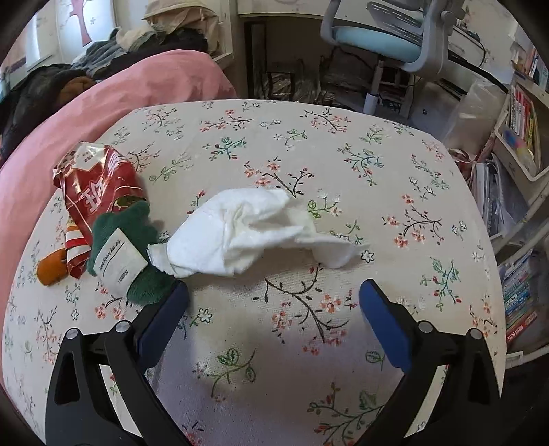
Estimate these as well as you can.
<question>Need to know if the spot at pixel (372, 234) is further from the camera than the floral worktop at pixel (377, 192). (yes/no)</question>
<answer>No.</answer>
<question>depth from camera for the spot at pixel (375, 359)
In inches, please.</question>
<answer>3 inches.</answer>
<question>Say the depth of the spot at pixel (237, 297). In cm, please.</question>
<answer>11 centimetres.</answer>
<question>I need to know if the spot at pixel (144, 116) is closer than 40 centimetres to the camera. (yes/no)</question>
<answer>Yes.</answer>
